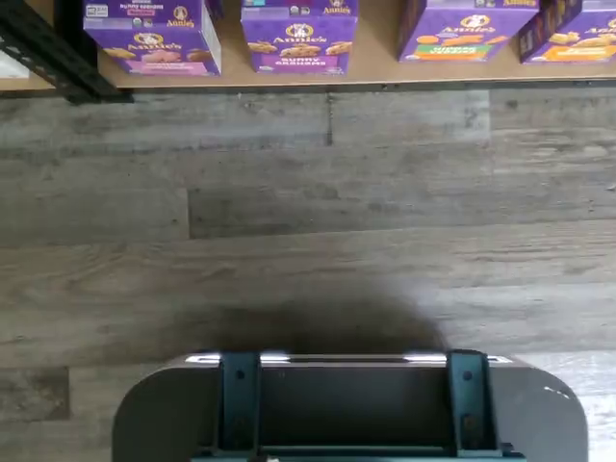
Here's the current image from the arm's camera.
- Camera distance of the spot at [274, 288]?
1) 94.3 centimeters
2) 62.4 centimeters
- 1
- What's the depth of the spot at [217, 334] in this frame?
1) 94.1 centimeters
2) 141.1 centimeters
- 1
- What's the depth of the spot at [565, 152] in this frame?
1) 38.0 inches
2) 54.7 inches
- 1
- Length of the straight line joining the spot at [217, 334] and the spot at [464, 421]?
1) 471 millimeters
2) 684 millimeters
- 1
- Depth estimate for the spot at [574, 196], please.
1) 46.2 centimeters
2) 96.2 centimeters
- 2
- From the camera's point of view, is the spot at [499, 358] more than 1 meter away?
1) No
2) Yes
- 1
